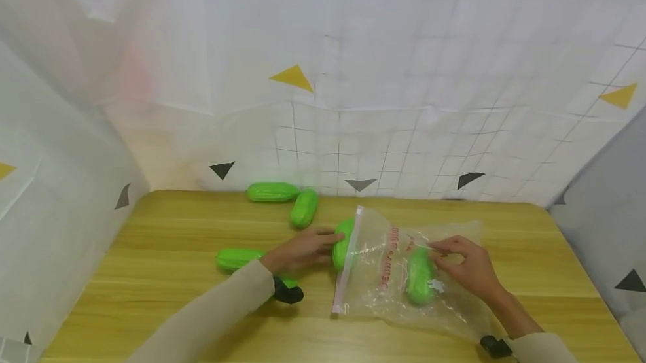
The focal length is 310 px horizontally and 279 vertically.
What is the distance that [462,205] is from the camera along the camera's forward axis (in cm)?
77.3

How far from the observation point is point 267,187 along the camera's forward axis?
74.8 cm

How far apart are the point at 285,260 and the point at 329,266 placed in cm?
12.3

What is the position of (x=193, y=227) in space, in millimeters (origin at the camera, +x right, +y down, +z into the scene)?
(-295, 116, 719)

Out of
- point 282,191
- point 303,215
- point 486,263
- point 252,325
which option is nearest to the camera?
point 486,263

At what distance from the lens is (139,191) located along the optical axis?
750mm

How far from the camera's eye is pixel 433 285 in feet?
1.817

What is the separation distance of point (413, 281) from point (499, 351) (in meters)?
0.174

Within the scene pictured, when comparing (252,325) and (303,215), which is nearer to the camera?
(252,325)

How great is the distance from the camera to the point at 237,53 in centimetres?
49.1

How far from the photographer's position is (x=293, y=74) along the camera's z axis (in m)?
0.525

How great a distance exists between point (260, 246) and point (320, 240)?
0.600 feet

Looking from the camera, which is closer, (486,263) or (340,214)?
(486,263)

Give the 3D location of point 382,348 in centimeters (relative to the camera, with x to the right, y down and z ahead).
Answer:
(10.4, 32.1, 52.2)

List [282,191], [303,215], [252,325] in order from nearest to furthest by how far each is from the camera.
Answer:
[252,325], [303,215], [282,191]

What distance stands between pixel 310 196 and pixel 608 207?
640mm

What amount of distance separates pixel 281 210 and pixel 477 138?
472mm

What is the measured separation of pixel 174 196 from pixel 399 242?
545 mm

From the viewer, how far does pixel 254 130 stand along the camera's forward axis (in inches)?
25.16

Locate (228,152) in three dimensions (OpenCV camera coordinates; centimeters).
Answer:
(-20.5, -6.8, 68.4)

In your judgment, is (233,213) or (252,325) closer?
(252,325)

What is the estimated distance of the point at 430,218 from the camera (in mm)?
693

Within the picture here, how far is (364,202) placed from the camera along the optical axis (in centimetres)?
76.7
